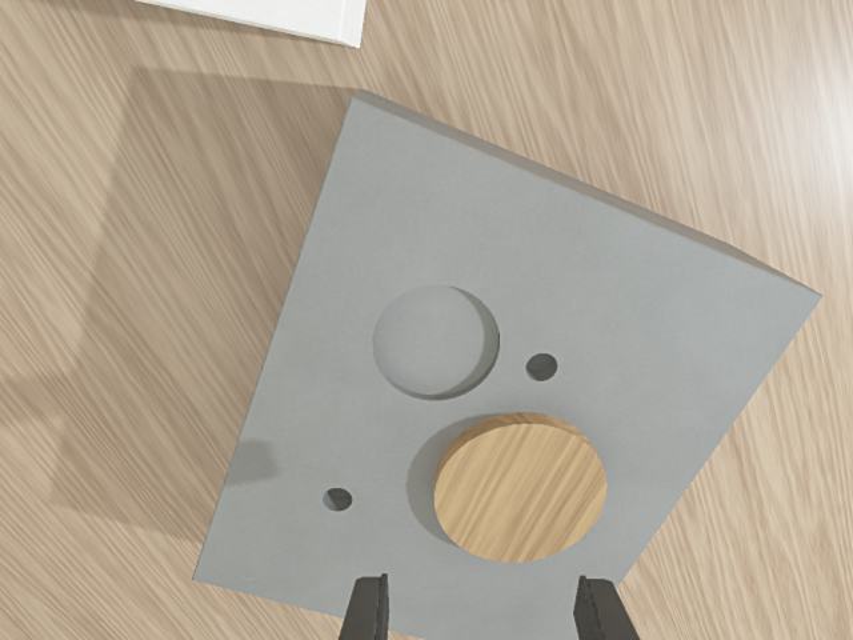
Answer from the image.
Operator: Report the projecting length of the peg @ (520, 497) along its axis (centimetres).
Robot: About 0.6 cm.
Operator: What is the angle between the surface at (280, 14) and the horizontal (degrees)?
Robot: About 0 deg.
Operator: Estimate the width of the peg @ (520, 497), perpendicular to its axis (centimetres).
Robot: About 5.0 cm.
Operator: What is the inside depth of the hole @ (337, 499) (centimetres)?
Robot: About 0.6 cm.
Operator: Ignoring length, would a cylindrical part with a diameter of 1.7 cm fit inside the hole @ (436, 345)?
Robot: Yes.
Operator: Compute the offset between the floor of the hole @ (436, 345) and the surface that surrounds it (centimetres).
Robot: About 0.3 cm.
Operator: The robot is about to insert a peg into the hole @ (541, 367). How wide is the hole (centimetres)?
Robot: About 0.9 cm.
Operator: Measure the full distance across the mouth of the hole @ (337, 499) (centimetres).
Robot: About 0.9 cm.
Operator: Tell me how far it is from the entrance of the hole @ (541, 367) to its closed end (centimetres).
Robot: About 0.6 cm.
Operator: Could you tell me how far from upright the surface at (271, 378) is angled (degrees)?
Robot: About 90 deg.
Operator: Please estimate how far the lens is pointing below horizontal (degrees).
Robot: About 67 deg.
